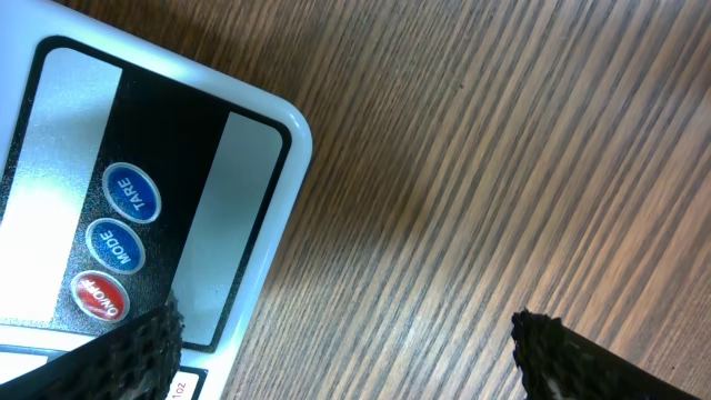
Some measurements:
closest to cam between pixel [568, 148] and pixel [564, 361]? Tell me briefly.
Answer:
Closer: pixel [564, 361]
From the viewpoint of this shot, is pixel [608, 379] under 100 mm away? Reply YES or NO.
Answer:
YES
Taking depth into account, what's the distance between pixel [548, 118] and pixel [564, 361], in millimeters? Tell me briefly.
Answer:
Close to 83 mm.
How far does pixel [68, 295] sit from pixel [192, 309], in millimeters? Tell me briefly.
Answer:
It comes to 29 mm.
